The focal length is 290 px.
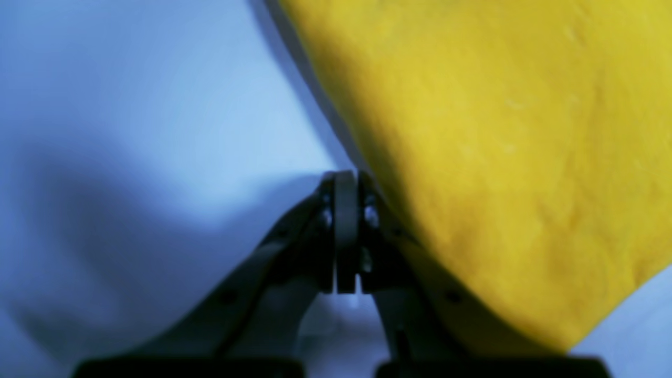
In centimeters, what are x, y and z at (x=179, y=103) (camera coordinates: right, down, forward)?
(-7.0, -3.8, 12.2)

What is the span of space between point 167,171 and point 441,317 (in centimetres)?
12.2

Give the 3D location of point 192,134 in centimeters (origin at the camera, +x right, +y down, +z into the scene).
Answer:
(-6.4, -2.5, 12.2)

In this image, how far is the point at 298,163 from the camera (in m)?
0.119

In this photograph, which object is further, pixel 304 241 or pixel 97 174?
pixel 97 174

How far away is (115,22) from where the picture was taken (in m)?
0.123

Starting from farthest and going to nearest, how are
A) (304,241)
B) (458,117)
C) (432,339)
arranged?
(458,117), (304,241), (432,339)

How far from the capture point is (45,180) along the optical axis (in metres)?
0.133

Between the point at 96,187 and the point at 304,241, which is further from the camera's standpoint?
the point at 96,187

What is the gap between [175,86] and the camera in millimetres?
122

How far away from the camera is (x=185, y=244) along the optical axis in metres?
0.126

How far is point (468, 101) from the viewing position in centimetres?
11.7

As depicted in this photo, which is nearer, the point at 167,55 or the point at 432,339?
the point at 432,339

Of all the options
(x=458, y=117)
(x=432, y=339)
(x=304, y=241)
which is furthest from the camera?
(x=458, y=117)

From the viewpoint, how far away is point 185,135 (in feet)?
0.402

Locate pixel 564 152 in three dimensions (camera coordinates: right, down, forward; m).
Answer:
(0.094, -0.017, 0.119)

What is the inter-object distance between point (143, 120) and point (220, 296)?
103mm

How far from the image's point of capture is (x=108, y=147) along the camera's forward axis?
12.8cm

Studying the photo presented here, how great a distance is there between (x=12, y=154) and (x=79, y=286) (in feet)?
0.234

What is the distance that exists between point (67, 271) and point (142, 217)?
0.162ft

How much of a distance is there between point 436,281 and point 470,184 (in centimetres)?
6.4

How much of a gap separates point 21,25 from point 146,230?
4.48 inches

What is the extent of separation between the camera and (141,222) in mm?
128
